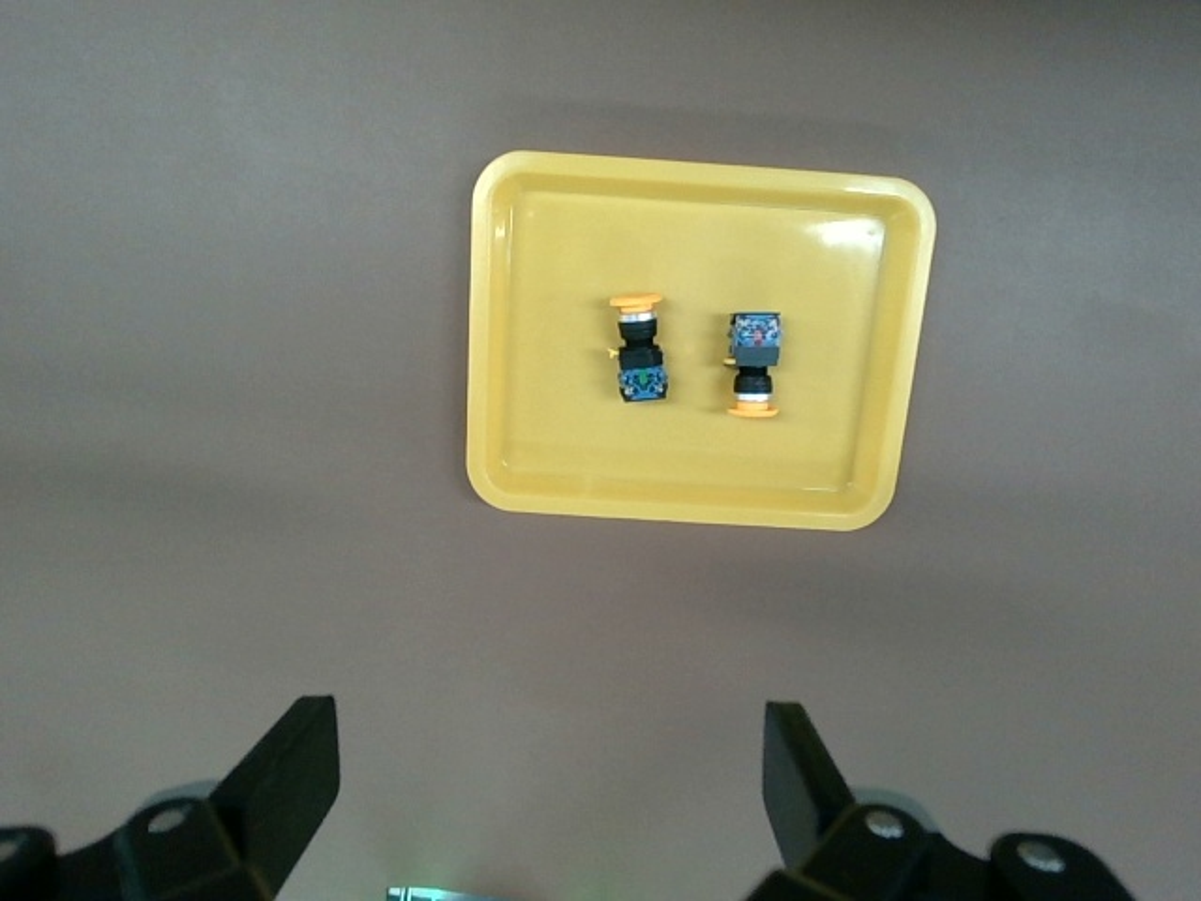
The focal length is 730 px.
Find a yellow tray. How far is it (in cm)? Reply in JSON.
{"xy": [828, 248], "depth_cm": 54.9}
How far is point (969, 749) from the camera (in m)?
0.646
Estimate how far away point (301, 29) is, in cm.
51.2
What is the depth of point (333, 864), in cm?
66.9
